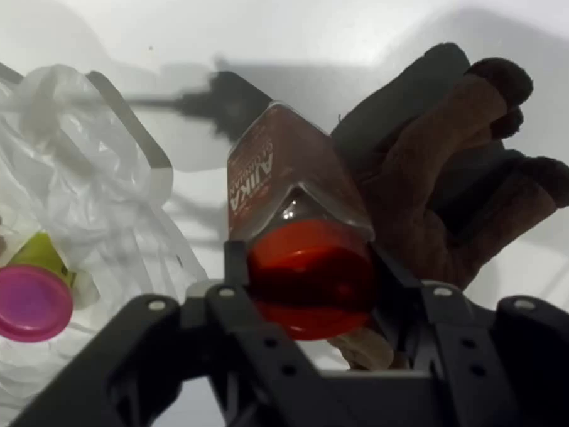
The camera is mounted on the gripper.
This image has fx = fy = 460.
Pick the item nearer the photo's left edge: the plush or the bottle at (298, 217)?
the bottle
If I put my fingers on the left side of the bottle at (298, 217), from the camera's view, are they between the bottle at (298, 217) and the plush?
no
